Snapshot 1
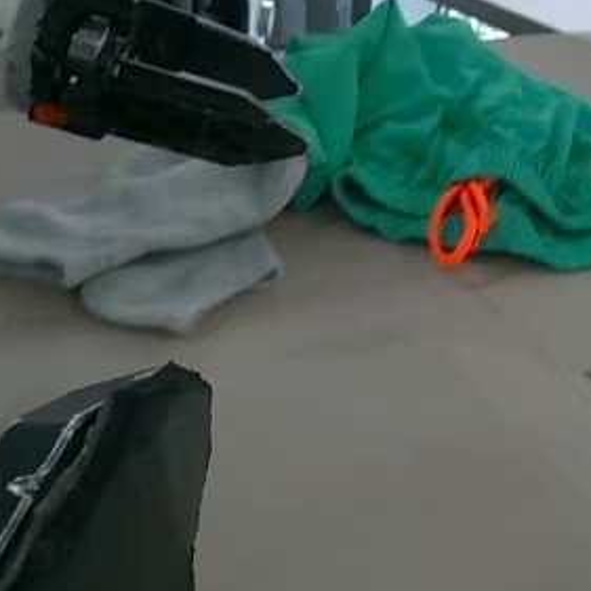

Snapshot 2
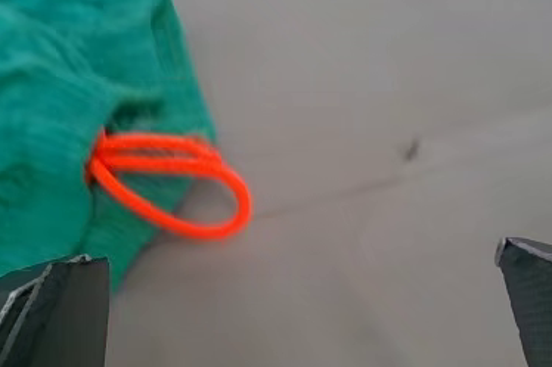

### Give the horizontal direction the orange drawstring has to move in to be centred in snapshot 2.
Right.

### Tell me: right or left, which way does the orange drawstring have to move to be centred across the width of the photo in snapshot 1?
Left.

